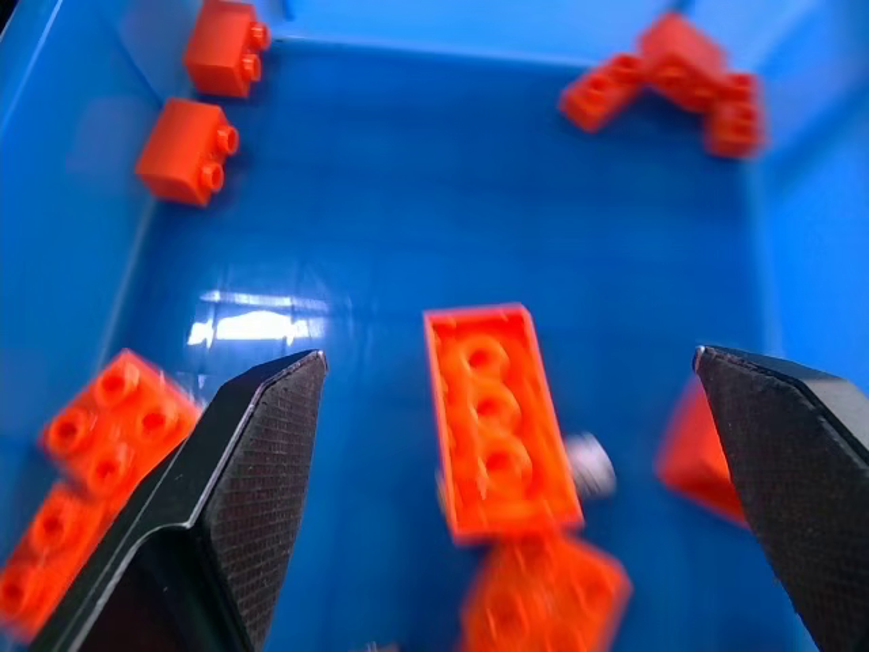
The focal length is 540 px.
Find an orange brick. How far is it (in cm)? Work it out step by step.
Position in the image: (508, 485)
Endpoints: (491, 307), (515, 533)
Apparent size = √((515 − 491)² + (533 − 307)²) = 227 px
True size ≈ 6.1 cm
Distance from the camera = focal length × true size / apparent size = 540 × 6.1 / 227 = 14.5 cm
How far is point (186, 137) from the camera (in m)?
0.18
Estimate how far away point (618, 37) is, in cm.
20.7
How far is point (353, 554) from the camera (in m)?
0.15
